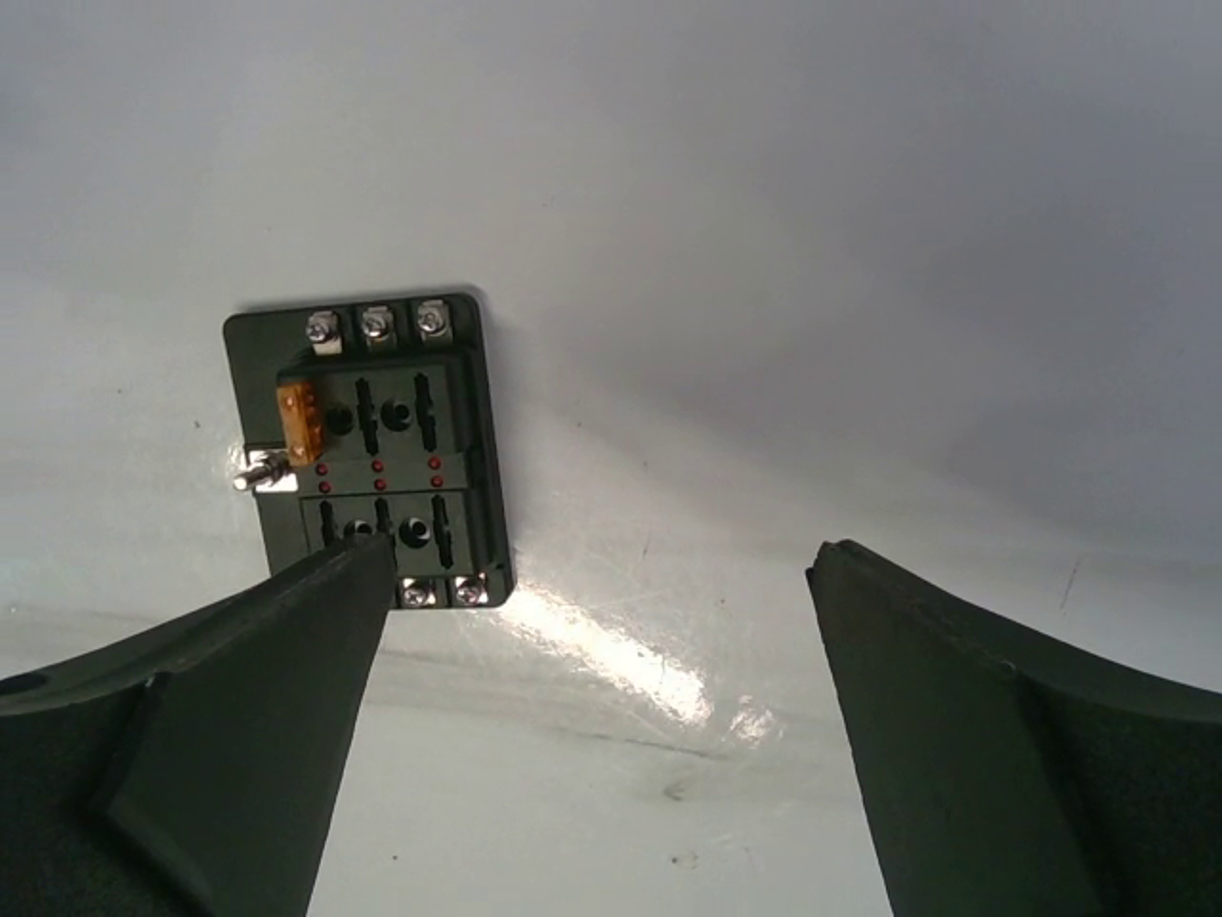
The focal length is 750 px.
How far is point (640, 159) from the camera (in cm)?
18.1
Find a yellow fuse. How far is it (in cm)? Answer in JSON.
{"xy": [298, 405], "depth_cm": 17.8}
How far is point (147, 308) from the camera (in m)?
0.21
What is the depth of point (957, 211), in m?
0.17
